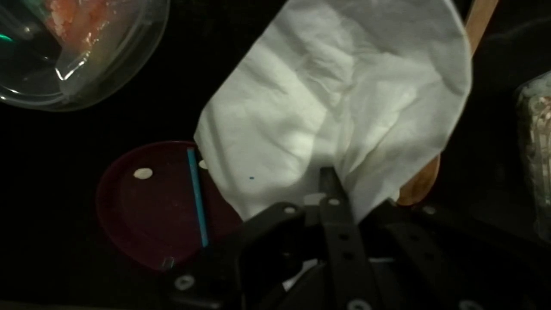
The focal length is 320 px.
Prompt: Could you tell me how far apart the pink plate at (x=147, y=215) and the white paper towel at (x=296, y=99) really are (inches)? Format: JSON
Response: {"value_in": 10.6}

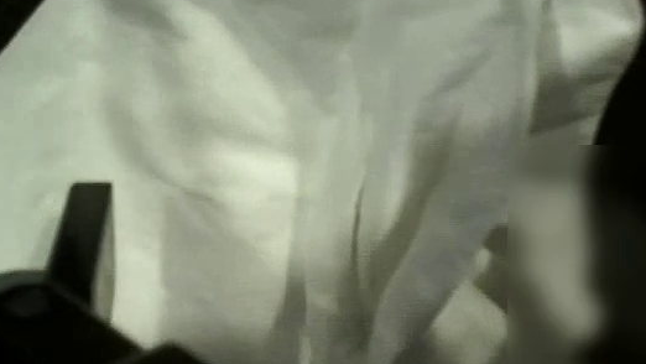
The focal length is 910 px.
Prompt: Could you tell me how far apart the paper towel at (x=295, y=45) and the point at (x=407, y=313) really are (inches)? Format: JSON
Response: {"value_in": 2.0}

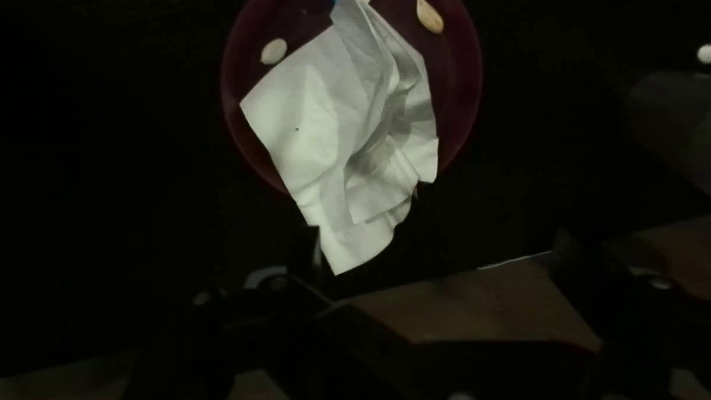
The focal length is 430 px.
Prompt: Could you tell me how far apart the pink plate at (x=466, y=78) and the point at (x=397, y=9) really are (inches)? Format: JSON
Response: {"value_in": 2.9}

